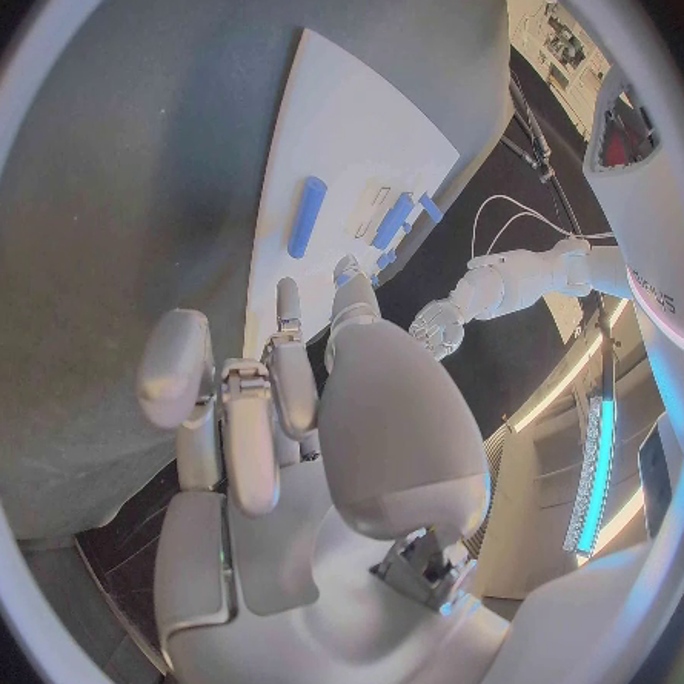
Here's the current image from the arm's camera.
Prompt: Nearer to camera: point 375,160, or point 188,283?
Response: point 188,283

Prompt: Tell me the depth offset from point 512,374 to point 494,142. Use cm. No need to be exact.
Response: -54

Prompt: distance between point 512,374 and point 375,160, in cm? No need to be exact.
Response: 127

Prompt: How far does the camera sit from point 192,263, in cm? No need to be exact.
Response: 9

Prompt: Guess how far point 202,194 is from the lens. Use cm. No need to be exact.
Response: 7

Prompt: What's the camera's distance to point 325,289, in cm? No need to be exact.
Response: 28

